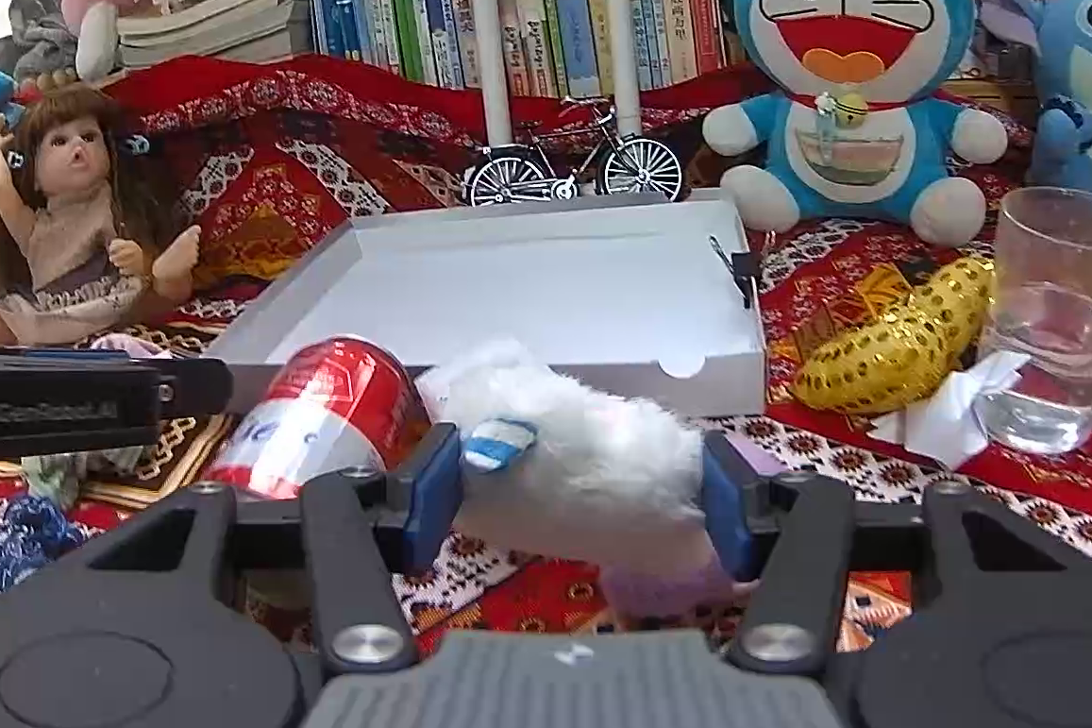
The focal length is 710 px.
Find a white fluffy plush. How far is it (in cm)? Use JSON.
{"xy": [608, 482], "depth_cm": 13.3}
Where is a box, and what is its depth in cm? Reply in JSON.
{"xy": [618, 290], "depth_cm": 44.2}
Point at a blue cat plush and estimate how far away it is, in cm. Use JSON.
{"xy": [854, 0], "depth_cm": 40.7}
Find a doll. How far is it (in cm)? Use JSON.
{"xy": [67, 230], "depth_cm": 44.9}
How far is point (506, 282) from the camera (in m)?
0.476
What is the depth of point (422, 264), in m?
0.522
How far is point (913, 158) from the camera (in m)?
0.454
